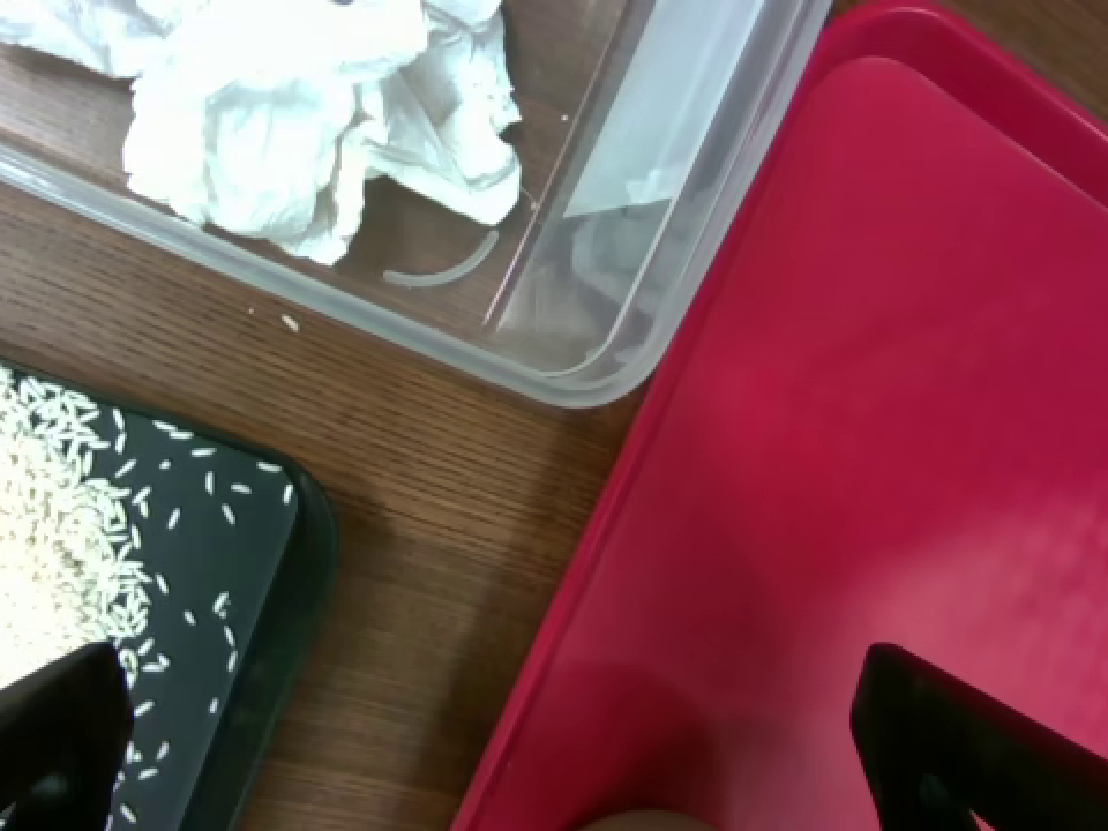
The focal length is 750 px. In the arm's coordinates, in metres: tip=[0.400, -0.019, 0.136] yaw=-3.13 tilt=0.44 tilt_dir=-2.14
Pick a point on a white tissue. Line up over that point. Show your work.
White tissue: at (312, 105)
Spot straight below the gripper: (379, 481)
Offset right in the picture: about -0.020 m
Offset up in the picture: about 0.101 m
Picture right, in the arm's axes = (cos(yaw), sin(yaw)) = (cos(-3.13), sin(-3.13)) = (-1.000, -0.012)
Picture up, in the arm's axes = (-sin(yaw), cos(yaw)) = (0.012, -1.000)
Move = offset right * picture right + offset up * picture up = -0.020 * (-1.000, -0.012) + 0.101 * (0.012, -1.000) = (0.021, -0.101) m
New position = tip + move = (0.400, -0.019) + (0.021, -0.101) = (0.421, -0.120) m
Length of the move = sqrt(0.021^2 + (-0.101)^2) = 0.103 m
Lined up already (within 0.02 m)? 0.103 >= 0.02, so no
